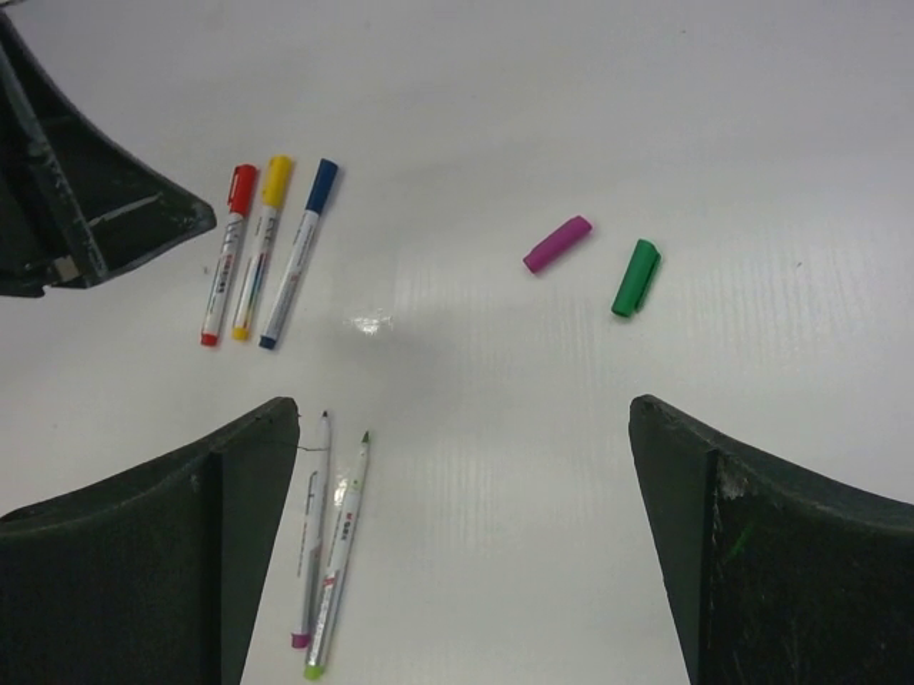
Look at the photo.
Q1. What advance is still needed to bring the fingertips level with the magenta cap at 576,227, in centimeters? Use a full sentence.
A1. Along where the gripper points, the separation between its tips and the magenta cap at 576,227 is 16.9cm.

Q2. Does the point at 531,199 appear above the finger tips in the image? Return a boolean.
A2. True.

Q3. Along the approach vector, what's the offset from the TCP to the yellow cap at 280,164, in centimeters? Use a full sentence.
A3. The along-axis distance from the fingertips to the yellow cap at 280,164 works out to 28.0cm.

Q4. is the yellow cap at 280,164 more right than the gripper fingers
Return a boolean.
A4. False

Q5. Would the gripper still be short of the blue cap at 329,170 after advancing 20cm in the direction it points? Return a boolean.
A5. True

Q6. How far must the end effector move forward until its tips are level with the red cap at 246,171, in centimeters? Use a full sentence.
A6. The forward distance from the fingertips along the approach axis to the red cap at 246,171 is 28.4cm.

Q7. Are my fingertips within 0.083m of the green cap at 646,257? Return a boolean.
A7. False

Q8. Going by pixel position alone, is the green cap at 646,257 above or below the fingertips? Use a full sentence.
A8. In the photo, the green cap at 646,257 is above the fingertips.

